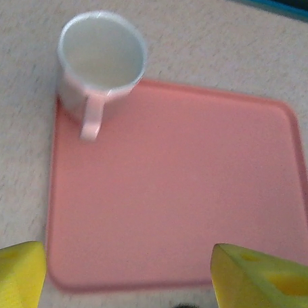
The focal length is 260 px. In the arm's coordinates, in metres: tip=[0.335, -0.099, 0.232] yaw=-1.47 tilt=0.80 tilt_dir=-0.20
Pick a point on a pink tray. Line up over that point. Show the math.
Pink tray: at (178, 195)
Spot straight below the gripper: (69, 242)
Error right in the picture ≈ 0.135 m
Error up in the picture ≈ 0.061 m
Picture right, in the arm's axes = (cos(yaw), sin(yaw)) = (cos(-1.47), sin(-1.47)) = (0.101, -0.995)
Picture up, in the arm's axes = (-sin(yaw), cos(yaw)) = (0.995, 0.101)
Move = error right * picture right + error up * picture up = 0.135 * (0.101, -0.995) + 0.061 * (0.995, 0.101) = (0.074, -0.128) m
Goal = tip + move = (0.335, -0.099) + (0.074, -0.128) = (0.409, -0.227) m
Distance to move = sqrt(0.074^2 + (-0.128)^2) = 0.148 m
Lined up to begin with (within 0.02 m)? 0.148 >= 0.02, so no
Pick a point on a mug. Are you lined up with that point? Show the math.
Mug: at (103, 62)
Spot straight below the gripper: (69, 242)
Error right in the picture ≈ 0.013 m
Error up in the picture ≈ 0.174 m
Picture right, in the arm's axes = (cos(yaw), sin(yaw)) = (cos(-1.47), sin(-1.47)) = (0.101, -0.995)
Picture up, in the arm's axes = (-sin(yaw), cos(yaw)) = (0.995, 0.101)
Move = error right * picture right + error up * picture up = 0.013 * (0.101, -0.995) + 0.174 * (0.995, 0.101) = (0.174, 0.005) m
Goal = tip + move = (0.335, -0.099) + (0.174, 0.005) = (0.509, -0.094) m
Distance to move = sqrt(0.174^2 + 0.005^2) = 0.174 m
Lined up (within 0.02 m)? 0.174 >= 0.02, so no
